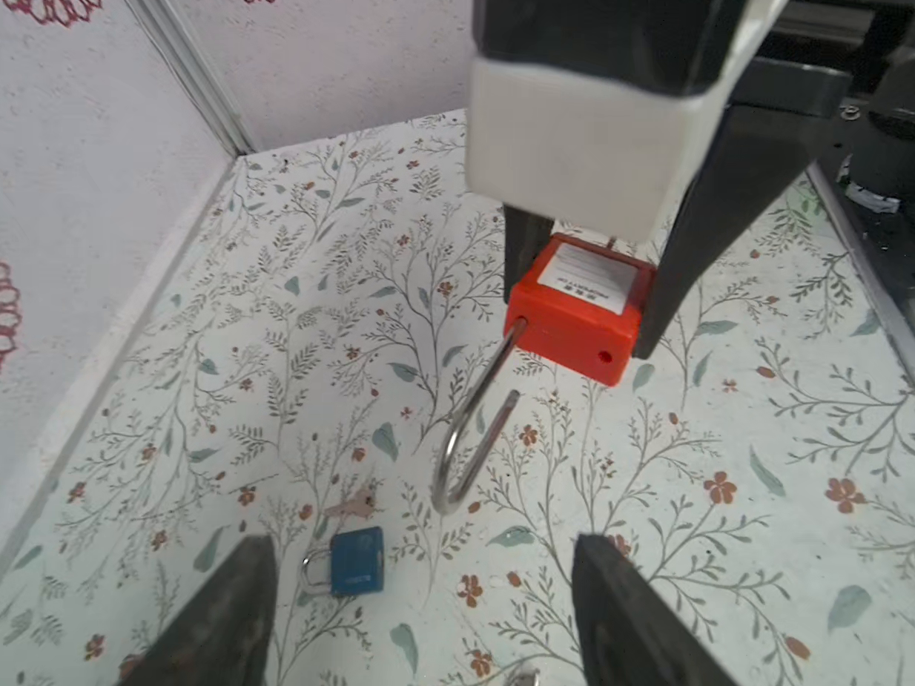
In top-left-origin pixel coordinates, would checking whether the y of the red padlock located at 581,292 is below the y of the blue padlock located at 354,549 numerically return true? Yes.
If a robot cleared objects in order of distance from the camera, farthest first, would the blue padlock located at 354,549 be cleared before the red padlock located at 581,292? Yes.
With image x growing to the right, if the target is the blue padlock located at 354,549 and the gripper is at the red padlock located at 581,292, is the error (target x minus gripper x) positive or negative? Negative.
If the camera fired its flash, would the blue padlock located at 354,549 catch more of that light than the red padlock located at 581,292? No.
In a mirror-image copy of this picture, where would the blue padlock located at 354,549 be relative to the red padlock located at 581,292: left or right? Right.
